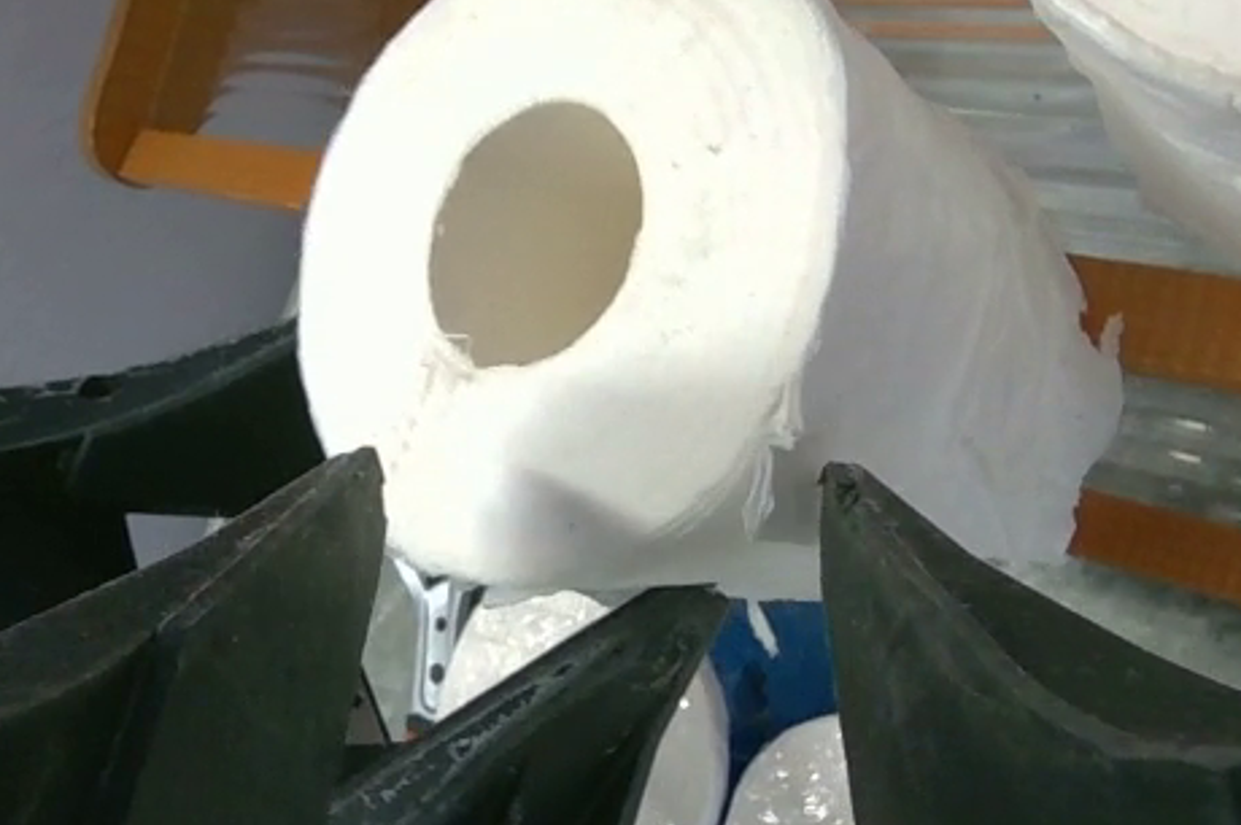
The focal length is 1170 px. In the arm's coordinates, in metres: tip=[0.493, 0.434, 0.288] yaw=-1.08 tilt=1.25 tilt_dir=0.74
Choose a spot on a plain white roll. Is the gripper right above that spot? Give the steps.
Plain white roll: at (686, 273)
Where the gripper would land: (608, 484)
Offset right in the image ≈ 0.013 m
Offset up in the image ≈ 0.026 m
Image right, in the arm's axes = (cos(yaw), sin(yaw)) = (cos(-1.08), sin(-1.08)) = (0.471, -0.882)
Image up, in the arm's axes = (-sin(yaw), cos(yaw)) = (0.882, 0.471)
Move = offset right * image right + offset up * image up = 0.013 * (0.471, -0.882) + 0.026 * (0.882, 0.471) = (0.029, 0.001) m
Goal = tip + move = (0.493, 0.434) + (0.029, 0.001) = (0.522, 0.435) m
Length of the move = sqrt(0.029^2 + 0.001^2) = 0.029 m
Lined up (within 0.02 m)? 0.029 >= 0.02, so no
